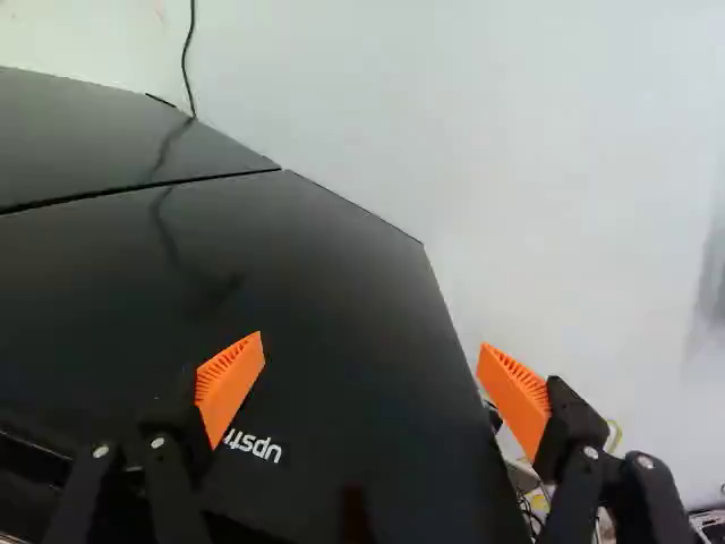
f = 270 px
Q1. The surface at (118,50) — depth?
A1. 68.7 centimetres

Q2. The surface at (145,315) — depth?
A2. 17.9 centimetres

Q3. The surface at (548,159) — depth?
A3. 75.5 centimetres

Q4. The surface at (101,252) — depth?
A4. 20.3 centimetres

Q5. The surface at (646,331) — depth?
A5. 96.1 centimetres

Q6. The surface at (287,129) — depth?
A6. 75.7 centimetres

